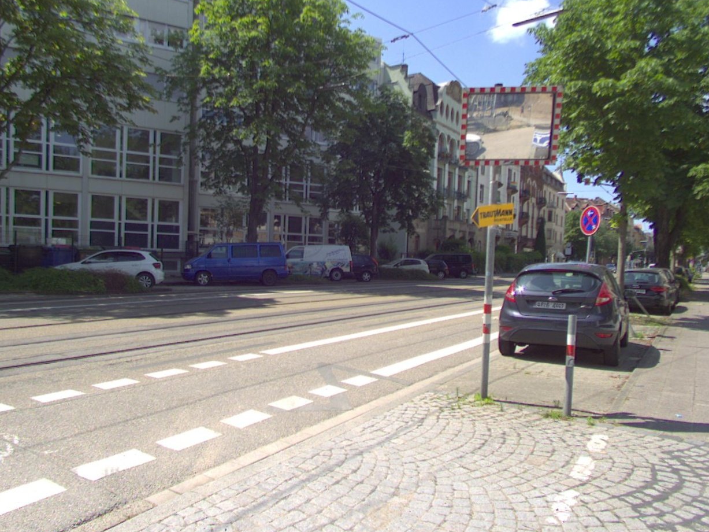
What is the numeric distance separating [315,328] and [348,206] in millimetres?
24858

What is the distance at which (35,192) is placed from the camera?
2789 cm

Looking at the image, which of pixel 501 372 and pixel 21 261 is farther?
pixel 21 261

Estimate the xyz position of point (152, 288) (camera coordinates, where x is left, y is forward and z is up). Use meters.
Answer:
(7.20, 19.91, -0.77)

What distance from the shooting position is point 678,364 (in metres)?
9.19

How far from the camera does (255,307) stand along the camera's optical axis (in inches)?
636

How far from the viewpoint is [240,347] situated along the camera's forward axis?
8929 mm

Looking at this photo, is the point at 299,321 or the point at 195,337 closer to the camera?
the point at 195,337

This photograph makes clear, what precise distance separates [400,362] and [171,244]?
2611 cm

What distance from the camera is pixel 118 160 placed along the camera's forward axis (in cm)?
3024

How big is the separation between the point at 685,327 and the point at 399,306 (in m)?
7.88

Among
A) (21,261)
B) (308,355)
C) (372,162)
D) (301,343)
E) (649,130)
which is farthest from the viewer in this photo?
(372,162)

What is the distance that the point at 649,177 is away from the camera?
16.2m

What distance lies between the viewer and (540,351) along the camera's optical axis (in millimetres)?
9443

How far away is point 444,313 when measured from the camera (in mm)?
17252

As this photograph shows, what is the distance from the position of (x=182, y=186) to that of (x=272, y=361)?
26.4 metres

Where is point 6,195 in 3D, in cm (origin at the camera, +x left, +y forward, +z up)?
(1732, 2718, 345)

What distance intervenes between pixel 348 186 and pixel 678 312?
19990 mm

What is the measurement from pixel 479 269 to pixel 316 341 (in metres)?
48.9

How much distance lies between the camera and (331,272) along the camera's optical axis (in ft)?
99.7

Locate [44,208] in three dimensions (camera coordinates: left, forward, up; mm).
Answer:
(15905, 28150, 2880)

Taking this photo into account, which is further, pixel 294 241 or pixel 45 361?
pixel 294 241

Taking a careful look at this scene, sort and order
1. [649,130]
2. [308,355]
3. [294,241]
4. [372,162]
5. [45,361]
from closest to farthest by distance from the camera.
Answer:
1. [45,361]
2. [308,355]
3. [649,130]
4. [372,162]
5. [294,241]
